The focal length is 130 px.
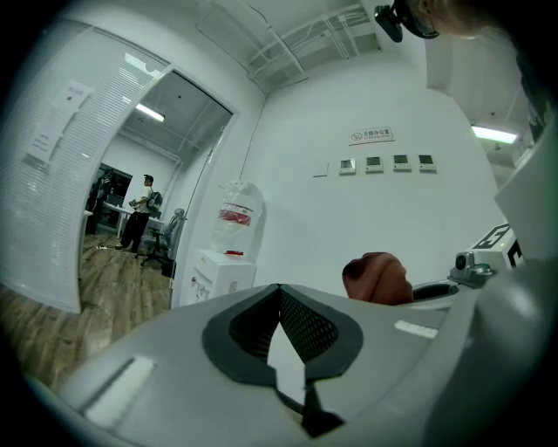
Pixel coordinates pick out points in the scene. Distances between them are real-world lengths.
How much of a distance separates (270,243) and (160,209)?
4.27 metres

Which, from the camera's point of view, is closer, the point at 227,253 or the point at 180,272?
the point at 227,253

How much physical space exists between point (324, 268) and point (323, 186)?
0.43m

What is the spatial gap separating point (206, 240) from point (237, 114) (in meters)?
1.48

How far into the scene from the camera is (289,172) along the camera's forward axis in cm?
85.7

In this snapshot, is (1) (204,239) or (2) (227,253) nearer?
(2) (227,253)

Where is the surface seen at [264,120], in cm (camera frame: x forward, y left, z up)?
(132.2, 16.5, 118.8)

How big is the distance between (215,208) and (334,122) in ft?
3.97

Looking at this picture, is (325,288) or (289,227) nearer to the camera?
(325,288)

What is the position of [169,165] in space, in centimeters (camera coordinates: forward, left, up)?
(324.4, 342.0, 177.2)

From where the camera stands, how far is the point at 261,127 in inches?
51.28

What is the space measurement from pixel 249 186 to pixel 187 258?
889 mm

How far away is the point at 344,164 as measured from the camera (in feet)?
2.07

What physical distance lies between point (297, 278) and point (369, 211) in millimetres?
470

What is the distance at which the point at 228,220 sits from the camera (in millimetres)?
699

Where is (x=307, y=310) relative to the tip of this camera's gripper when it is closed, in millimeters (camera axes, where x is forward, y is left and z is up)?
(-45, -8, 4)

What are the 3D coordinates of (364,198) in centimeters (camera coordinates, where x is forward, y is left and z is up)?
(54.1, -39.8, 10.8)

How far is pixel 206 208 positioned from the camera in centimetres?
113.4

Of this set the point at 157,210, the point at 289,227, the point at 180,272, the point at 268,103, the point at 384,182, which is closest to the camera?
the point at 384,182

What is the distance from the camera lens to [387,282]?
0.11 metres

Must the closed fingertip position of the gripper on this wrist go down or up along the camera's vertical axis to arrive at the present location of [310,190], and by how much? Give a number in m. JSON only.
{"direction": "up", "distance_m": 0.230}

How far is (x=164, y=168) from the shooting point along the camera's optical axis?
3144 millimetres

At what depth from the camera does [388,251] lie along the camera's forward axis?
435 millimetres

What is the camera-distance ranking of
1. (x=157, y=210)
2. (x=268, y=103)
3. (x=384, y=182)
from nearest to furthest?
1. (x=384, y=182)
2. (x=268, y=103)
3. (x=157, y=210)

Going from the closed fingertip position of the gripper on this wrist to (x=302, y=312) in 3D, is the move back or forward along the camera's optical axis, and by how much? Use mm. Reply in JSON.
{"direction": "back", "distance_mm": 41}

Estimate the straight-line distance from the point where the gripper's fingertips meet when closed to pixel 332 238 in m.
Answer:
0.54

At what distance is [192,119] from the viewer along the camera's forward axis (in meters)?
2.42
